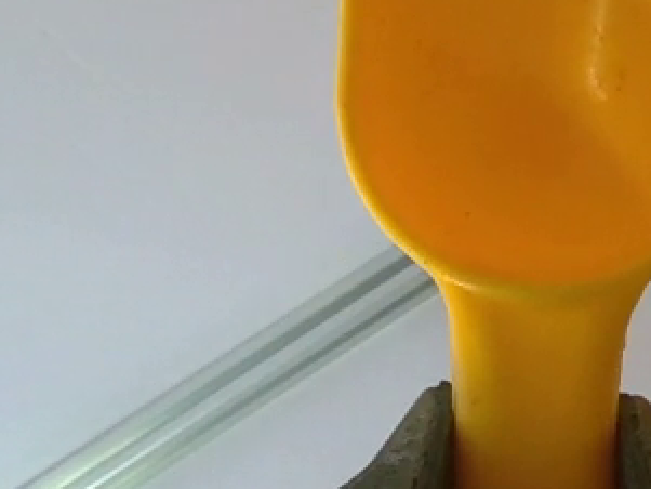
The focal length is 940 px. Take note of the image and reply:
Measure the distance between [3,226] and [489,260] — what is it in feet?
1.337

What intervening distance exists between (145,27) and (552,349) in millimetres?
350

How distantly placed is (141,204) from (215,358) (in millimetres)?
150

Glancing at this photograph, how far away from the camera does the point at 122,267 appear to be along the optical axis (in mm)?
536

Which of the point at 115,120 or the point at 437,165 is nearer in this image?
the point at 437,165

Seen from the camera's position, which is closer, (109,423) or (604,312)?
(604,312)

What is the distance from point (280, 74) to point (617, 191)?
0.372 metres

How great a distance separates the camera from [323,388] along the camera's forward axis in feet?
2.010

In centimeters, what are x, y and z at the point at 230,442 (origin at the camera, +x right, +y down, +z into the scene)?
(-5.8, 12.7, 62.4)

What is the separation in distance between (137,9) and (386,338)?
0.875 feet

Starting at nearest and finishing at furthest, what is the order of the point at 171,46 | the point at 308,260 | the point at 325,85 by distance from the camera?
the point at 171,46, the point at 325,85, the point at 308,260

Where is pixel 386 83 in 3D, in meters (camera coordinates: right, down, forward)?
(0.008, -0.021, 0.122)

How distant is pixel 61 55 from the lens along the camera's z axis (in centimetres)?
43.1

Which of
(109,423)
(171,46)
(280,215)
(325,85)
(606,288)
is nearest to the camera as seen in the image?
(606,288)

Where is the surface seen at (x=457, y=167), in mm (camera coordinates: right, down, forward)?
(17, -10, 120)

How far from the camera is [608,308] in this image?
11.7cm

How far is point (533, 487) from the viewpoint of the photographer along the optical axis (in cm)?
11.5

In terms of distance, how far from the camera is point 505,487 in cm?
11.6

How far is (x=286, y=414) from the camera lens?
61.6 centimetres

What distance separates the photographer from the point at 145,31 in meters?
0.435

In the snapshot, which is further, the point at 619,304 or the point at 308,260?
the point at 308,260

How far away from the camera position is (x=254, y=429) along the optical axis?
62.0cm
